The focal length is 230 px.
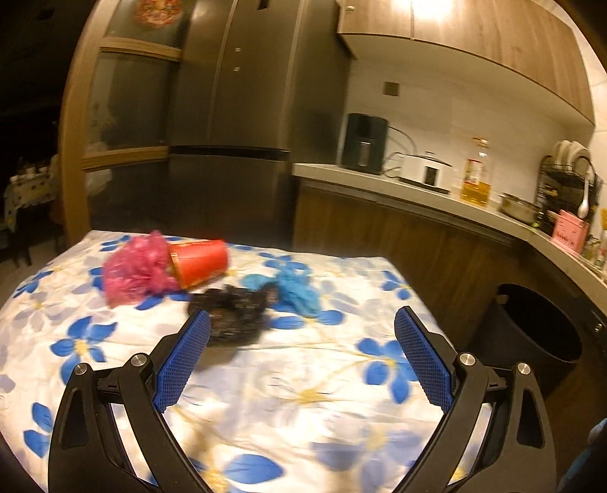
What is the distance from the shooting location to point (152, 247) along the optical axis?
27.3cm

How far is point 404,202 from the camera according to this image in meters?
0.785

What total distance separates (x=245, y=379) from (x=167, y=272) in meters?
0.183

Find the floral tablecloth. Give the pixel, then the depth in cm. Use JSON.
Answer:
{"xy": [322, 410], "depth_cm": 17.5}

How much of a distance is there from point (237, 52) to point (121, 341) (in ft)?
3.457

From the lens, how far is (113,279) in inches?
8.95

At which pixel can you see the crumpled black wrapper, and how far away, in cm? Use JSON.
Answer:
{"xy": [231, 311], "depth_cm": 22.9}

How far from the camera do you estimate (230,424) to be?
0.148m

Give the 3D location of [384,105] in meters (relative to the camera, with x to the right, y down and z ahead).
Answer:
(0.485, -0.846, 1.142)

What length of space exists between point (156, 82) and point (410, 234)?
1494 millimetres

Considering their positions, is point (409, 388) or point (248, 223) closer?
point (409, 388)

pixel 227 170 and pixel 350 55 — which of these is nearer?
pixel 227 170

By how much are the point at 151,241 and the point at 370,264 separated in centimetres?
43.8

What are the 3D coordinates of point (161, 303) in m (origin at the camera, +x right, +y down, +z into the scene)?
(-0.188, 0.075, 0.267)

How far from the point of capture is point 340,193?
87.8 centimetres

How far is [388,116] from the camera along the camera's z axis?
1.153 meters

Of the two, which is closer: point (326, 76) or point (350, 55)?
point (326, 76)

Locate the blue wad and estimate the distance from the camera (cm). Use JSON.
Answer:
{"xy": [294, 290], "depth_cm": 31.1}

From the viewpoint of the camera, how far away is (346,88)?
3.877 ft

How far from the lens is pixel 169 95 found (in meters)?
0.963
